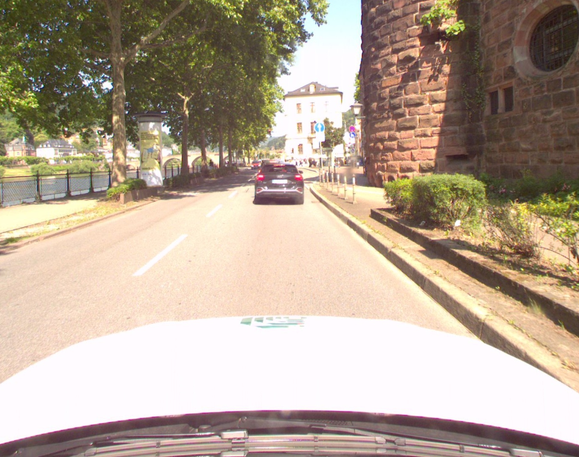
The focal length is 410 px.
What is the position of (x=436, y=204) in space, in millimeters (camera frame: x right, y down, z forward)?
(2301, -408, 6600)

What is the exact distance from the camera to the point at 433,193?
21.5 feet

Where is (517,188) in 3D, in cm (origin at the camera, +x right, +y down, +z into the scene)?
(609, -112, 1127)

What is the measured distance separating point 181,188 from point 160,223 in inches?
544

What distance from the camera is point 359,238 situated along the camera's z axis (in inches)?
327

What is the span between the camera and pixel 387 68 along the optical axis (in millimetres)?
16187

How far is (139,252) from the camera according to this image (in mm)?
7291

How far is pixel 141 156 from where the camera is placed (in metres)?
21.3

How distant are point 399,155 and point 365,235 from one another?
9.22 m

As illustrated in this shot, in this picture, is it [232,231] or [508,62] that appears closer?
[232,231]

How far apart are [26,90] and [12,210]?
426 cm

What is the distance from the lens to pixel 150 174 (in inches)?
843

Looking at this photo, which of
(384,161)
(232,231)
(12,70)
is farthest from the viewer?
(384,161)

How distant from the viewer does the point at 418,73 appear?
15.2 metres

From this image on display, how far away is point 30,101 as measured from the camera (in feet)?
41.0

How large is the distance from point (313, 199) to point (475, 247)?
36.4 feet

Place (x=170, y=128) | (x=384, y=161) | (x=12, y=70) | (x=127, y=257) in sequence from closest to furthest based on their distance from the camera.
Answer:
(x=127, y=257)
(x=12, y=70)
(x=384, y=161)
(x=170, y=128)

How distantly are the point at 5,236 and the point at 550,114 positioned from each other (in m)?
14.5

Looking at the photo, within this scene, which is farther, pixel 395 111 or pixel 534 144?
pixel 395 111

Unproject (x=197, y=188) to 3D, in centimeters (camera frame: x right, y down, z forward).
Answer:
(-569, -246, 2494)

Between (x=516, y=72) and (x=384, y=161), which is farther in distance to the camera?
(x=384, y=161)

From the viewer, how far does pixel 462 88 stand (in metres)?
14.7

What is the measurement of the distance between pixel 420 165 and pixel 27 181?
1560 centimetres
